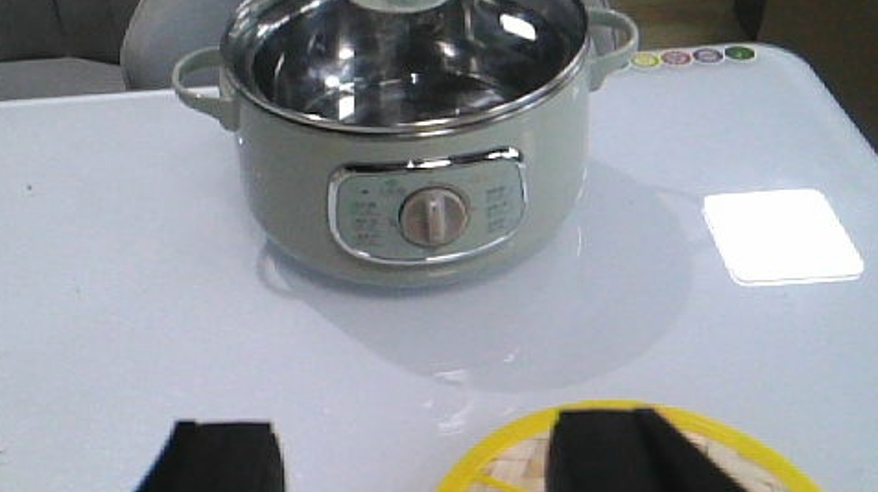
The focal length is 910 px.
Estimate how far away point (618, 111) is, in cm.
75.9
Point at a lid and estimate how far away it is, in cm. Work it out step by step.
Pixel: (447, 15)
Edges: (227, 33), (587, 33)
Size in pixels = 587 - 227 = 360 px
Real size ≈ 23.3 cm
Distance from the camera = focal length · real size / size in pixels = 910 · 23.3 / 360 = 58.9 cm
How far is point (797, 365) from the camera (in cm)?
54.7
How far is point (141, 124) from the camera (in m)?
0.785
